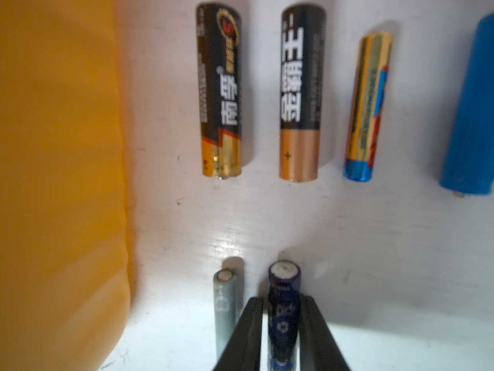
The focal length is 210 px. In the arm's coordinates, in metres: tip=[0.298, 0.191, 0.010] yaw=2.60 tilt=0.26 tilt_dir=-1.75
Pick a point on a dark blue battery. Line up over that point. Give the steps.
Dark blue battery: at (283, 284)
Going straight down, the gripper lands at: (278, 308)
Offset right in the image ≈ 0.003 m
Offset up in the image ≈ 0.020 m
Image right, in the arm's axes = (cos(yaw), sin(yaw)) = (cos(2.60), sin(2.60)) = (-0.857, 0.516)
Image up, in the arm's axes = (-sin(yaw), cos(yaw)) = (-0.516, -0.857)
Move = offset right * image right + offset up * image up = 0.003 * (-0.857, 0.516) + 0.020 * (-0.516, -0.857) = (-0.013, -0.016) m
Target = tip + move = (0.298, 0.191) + (-0.013, -0.016) = (0.285, 0.175) m
Length of the move = sqrt((-0.013)^2 + (-0.016)^2) = 0.021 m
Lined up already (within 0.02 m)? 0.021 >= 0.02, so no
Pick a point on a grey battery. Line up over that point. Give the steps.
Grey battery: at (226, 303)
Going straight down, the gripper lands at: (278, 308)
Offset right in the image ≈ -0.021 m
Offset up in the image ≈ 0.007 m
Image right, in the arm's axes = (cos(yaw), sin(yaw)) = (cos(2.60), sin(2.60)) = (-0.857, 0.516)
Image up, in the arm's axes = (-sin(yaw), cos(yaw)) = (-0.516, -0.857)
Move = offset right * image right + offset up * image up = -0.021 * (-0.857, 0.516) + 0.007 * (-0.516, -0.857) = (0.014, -0.017) m
Target = tip + move = (0.298, 0.191) + (0.014, -0.017) = (0.312, 0.174) m
Length of the move = sqrt(0.014^2 + (-0.017)^2) = 0.022 m
Lined up already (within 0.02 m)? 0.022 >= 0.02, so no
